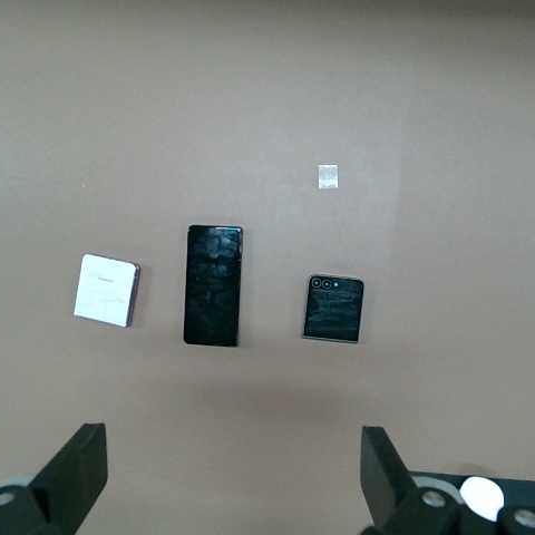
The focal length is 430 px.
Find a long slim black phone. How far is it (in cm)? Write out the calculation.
Pixel: (212, 287)
Opposite edges: (210, 344), (215, 226)
Size in pixels = √((215 - 210)² + (344 - 226)²) = 118 px
Actual size ≈ 15.5 cm
Depth = focal length × actual size / size in pixels = 430 × 15.5 / 118 = 56.5 cm
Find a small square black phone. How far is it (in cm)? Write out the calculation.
Pixel: (333, 303)
Opposite edges: (330, 340), (337, 276)
Size in pixels = √((337 - 330)² + (340 - 276)²) = 64 px
Actual size ≈ 8.3 cm
Depth = focal length × actual size / size in pixels = 430 × 8.3 / 64 = 55.8 cm
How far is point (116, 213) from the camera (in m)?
0.572
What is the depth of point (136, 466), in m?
0.590
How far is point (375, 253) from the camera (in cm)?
55.5
